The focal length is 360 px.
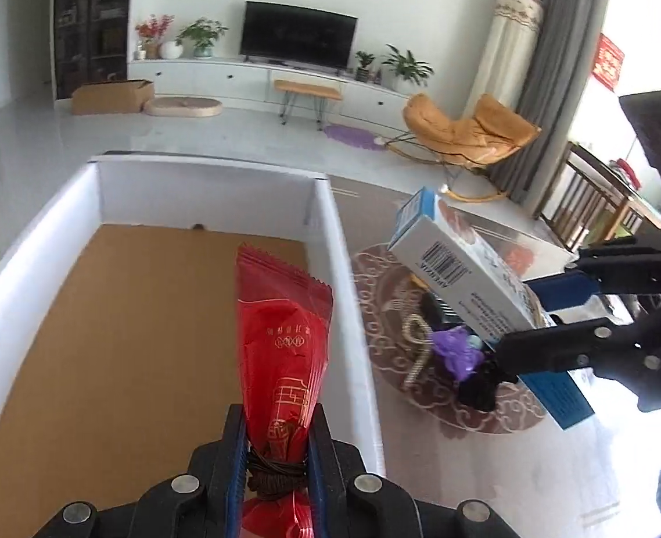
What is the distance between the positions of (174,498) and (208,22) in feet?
10.560

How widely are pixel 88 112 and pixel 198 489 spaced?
315.1cm

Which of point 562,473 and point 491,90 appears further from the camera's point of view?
point 491,90

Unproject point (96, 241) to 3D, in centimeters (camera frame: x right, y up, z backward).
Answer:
(-30.3, 4.7, -39.8)

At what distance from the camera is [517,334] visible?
0.145 metres

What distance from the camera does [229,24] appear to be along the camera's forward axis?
2.364 metres

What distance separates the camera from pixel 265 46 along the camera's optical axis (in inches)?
98.80

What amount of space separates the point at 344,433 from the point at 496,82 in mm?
3054

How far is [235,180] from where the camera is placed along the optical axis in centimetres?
42.1

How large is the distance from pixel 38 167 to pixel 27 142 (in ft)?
1.971

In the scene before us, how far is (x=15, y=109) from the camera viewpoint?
7.909 feet

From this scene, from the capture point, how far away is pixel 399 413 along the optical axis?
1.068 ft

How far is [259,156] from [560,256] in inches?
66.55

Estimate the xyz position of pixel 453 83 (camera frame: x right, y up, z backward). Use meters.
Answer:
(1.116, 1.632, -2.706)

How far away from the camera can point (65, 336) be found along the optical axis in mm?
285

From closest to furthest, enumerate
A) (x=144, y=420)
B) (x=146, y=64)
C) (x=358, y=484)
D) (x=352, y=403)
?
(x=358, y=484), (x=352, y=403), (x=144, y=420), (x=146, y=64)

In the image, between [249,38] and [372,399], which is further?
[249,38]

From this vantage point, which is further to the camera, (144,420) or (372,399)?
(144,420)

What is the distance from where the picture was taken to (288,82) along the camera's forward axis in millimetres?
2494

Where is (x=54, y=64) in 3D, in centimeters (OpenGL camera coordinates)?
(-234.0, 204.1, -215.7)

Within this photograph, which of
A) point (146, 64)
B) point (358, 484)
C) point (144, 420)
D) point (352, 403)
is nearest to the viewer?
point (358, 484)

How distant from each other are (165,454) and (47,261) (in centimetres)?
25.1

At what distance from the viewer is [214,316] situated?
0.358m
